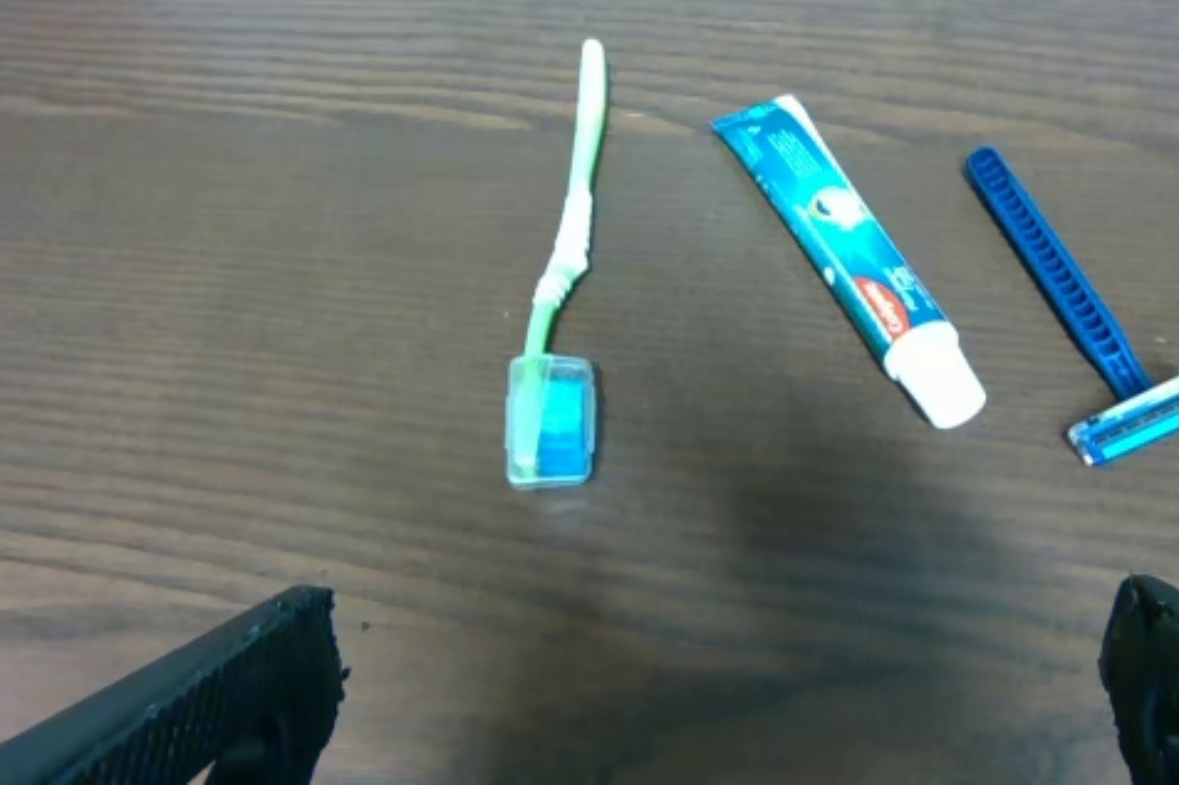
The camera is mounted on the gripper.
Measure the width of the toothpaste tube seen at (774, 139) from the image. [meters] 0.023 meters
